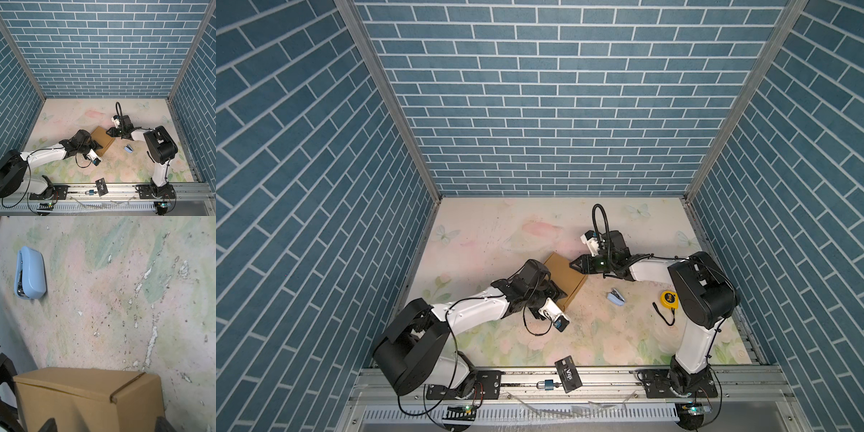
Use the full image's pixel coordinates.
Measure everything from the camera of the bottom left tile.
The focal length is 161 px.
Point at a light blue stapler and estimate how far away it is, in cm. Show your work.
Pixel: (30, 274)
Edge pixels: (15, 272), (45, 272)
Size in pixels = 45 - 15 = 30 px
True size ≈ 4.0 cm
Depth = focal length × true size / size in pixels = 161 × 4.0 / 30 = 21.5 cm
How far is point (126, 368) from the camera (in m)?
0.151
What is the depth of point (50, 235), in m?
0.203
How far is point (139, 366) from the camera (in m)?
0.142
